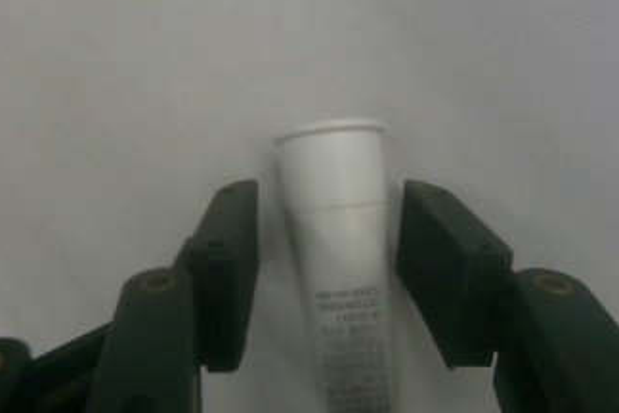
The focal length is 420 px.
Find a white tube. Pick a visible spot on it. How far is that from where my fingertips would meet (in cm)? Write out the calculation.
Where the fingertips would meet: pixel (324, 207), depth ~ 11.2 cm
White tube: pixel (337, 241), depth ~ 9.0 cm
Ahead = object depth - fingertip depth = 9.0 - 11.2 = -2.2 cm
Right of the fingertips ~ 0.1 cm
Down from the fingertips ~ 0.6 cm
Straight-line distance = sqrt(ahead**2 + right**2 + down**2) = sqrt((-2.2)**2 + 0.1**2 + 0.6**2) = 2.3 cm
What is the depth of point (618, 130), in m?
0.111
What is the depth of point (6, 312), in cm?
11.8
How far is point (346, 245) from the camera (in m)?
0.090
